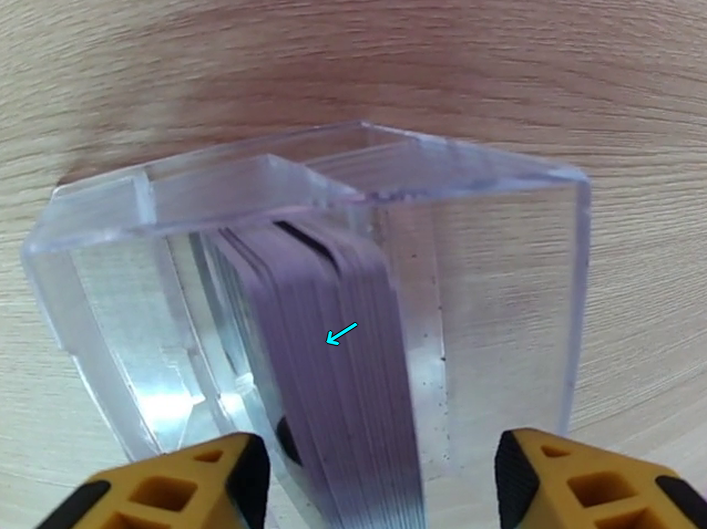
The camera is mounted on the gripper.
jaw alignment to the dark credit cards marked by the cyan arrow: left: 1.0 centimeters, up: 3.6 centimeters
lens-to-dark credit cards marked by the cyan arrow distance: 7.1 centimeters
